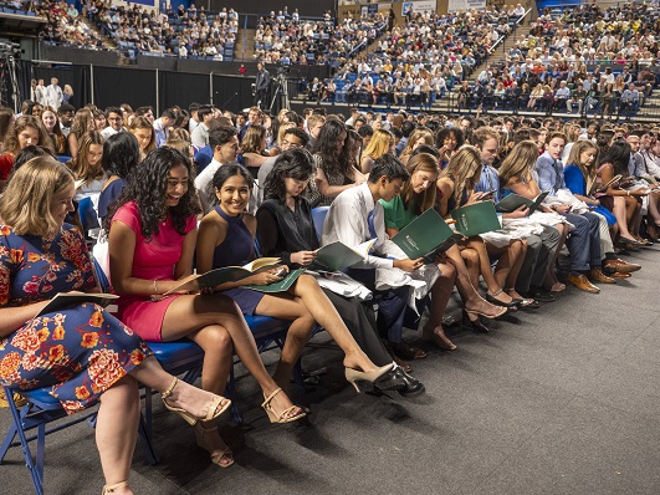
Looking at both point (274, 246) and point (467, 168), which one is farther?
point (467, 168)

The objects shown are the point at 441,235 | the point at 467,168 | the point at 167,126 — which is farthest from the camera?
the point at 167,126

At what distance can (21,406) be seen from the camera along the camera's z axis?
2.46 m

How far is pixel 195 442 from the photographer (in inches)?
107

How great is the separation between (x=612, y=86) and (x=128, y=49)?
15.1m

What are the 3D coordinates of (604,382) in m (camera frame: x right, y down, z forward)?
(1.62, 0.80, 3.66)

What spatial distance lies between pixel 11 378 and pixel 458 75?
2001cm

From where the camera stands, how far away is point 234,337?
2.53 metres

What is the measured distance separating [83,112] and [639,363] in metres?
5.22

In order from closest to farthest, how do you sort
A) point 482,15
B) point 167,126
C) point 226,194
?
point 226,194 < point 167,126 < point 482,15

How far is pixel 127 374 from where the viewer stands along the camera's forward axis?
2116mm

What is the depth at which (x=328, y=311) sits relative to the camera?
2889 millimetres

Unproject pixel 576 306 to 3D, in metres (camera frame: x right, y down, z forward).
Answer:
(2.02, 0.49, 5.08)

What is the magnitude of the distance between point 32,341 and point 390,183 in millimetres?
2215

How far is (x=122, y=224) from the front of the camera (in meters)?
2.51

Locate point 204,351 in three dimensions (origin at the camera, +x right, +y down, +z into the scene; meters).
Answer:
(-0.53, 0.44, 2.50)

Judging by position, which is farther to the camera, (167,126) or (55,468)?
(167,126)

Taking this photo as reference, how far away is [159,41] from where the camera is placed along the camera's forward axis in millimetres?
22541

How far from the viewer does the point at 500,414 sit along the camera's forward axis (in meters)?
3.17

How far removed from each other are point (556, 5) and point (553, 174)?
22.6 meters

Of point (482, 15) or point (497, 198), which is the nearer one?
point (497, 198)

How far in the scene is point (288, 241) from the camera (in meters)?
3.26

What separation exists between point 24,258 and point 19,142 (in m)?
3.10
